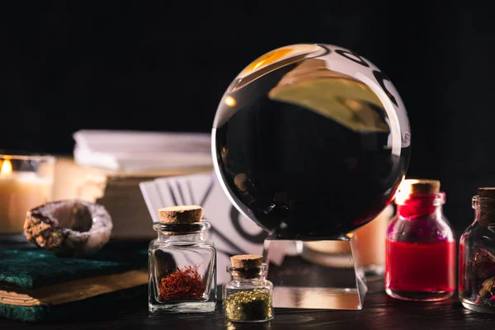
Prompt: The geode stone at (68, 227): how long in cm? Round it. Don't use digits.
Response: five centimetres

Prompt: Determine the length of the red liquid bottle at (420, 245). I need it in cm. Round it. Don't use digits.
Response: seven centimetres

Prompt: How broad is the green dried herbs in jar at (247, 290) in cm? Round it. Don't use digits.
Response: three centimetres

